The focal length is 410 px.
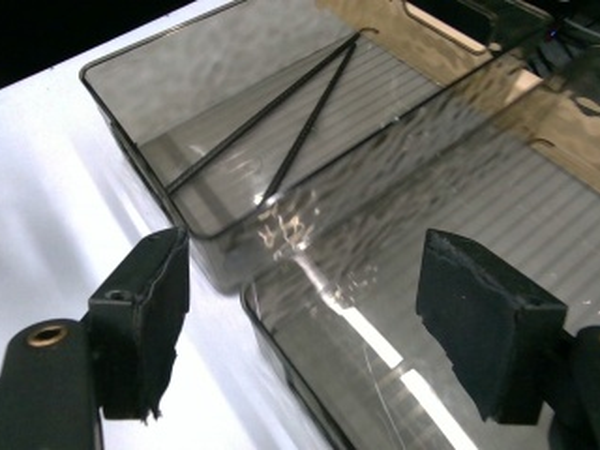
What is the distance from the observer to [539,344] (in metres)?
0.073

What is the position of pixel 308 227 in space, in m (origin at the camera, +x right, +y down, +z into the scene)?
(0.004, 0.002, 0.233)

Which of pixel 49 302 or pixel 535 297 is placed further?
pixel 49 302

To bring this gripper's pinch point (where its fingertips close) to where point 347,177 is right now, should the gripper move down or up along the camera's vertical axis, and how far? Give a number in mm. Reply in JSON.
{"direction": "up", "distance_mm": 35}

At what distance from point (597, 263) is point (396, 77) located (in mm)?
198

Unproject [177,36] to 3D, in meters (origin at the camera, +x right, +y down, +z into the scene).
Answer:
(-0.085, -0.130, 0.273)

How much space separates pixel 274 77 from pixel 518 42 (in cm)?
18.1

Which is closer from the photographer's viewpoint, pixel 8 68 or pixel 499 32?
pixel 499 32

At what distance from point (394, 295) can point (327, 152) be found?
0.118m

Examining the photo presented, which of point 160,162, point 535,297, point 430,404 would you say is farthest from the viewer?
point 160,162

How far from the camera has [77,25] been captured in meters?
0.429

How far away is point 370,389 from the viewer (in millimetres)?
221

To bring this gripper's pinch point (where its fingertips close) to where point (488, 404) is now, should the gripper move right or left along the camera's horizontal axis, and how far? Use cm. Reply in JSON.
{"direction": "right", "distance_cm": 3.7}

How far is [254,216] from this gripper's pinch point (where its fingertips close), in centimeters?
8.0

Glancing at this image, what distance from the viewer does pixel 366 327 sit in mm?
239

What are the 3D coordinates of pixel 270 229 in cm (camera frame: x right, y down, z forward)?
(-1.5, 0.2, 20.7)

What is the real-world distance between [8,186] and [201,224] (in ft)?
0.529

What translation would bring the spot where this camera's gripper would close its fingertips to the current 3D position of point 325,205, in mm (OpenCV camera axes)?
(15, -20, 116)

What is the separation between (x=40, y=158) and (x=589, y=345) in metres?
0.357

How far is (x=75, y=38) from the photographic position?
43.1 centimetres

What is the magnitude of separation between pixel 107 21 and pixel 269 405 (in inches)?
17.64

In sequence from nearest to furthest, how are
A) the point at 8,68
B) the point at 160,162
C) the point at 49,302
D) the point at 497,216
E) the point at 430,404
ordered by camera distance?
the point at 430,404 → the point at 49,302 → the point at 497,216 → the point at 160,162 → the point at 8,68

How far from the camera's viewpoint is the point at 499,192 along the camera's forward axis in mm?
290

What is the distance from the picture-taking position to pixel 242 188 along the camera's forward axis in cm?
29.0

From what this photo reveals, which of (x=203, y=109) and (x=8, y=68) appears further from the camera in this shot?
(x=8, y=68)

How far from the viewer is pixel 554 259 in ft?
0.863

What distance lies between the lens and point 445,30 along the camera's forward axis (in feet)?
1.101
